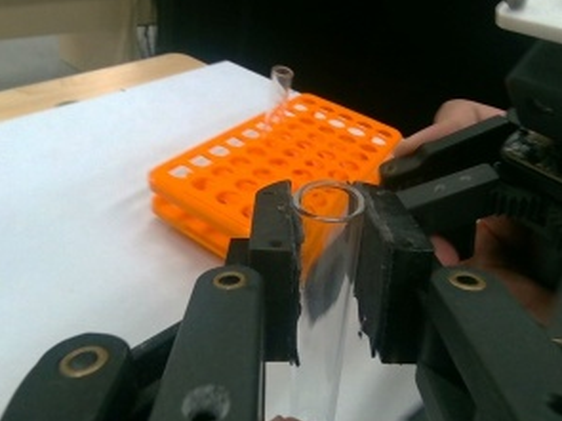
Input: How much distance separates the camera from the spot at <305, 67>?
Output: 4.1 feet
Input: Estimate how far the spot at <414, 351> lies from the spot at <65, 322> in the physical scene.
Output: 0.7 feet
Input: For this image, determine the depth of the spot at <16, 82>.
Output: 6.0 feet
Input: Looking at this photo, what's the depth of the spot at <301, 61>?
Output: 4.1 feet
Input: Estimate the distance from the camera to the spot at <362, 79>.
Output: 3.7 feet
